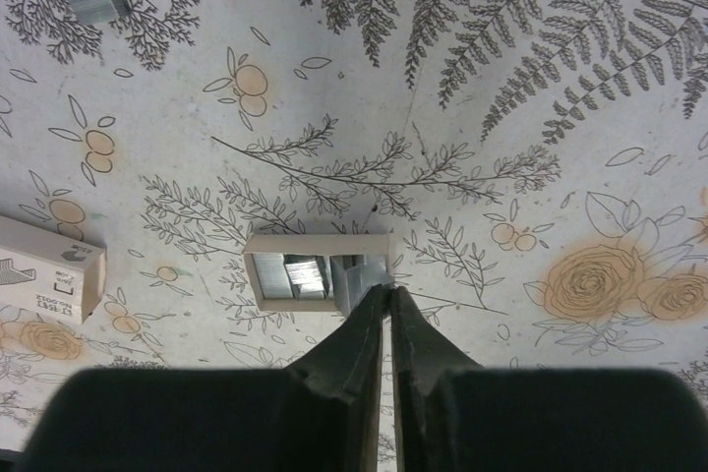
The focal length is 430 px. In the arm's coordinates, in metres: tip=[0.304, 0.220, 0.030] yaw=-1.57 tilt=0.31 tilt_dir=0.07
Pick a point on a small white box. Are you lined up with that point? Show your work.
Small white box: pixel (36, 270)
Spot straight below the gripper: (388, 261)
Gap right in the image ~ -0.134 m
Gap up in the image ~ 0.001 m
Image right, in the arm's axes = (cos(yaw), sin(yaw)) = (cos(-1.57), sin(-1.57)) = (0.001, -1.000)
Image up, in the arm's axes = (-sin(yaw), cos(yaw)) = (1.000, 0.001)
Move = gap right * image right + gap up * image up = -0.134 * (0.001, -1.000) + 0.001 * (1.000, 0.001) = (0.001, 0.134) m
Target = tip + move = (0.304, 0.220) + (0.001, 0.134) = (0.305, 0.354) m
Distance to move = sqrt(0.001**2 + 0.134**2) = 0.134 m
Lined up (within 0.02 m)? 0.134 >= 0.02, so no
